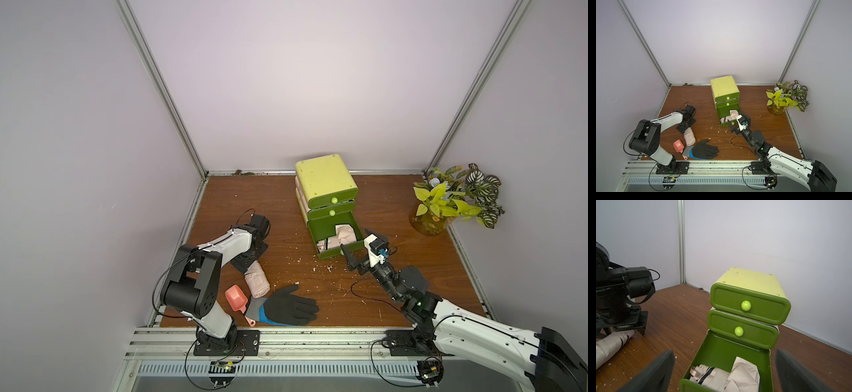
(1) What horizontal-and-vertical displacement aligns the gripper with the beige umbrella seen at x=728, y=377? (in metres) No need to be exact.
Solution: Right 0.02m, then down 0.18m
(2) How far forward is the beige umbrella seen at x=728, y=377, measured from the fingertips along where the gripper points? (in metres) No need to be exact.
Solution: 0.08m
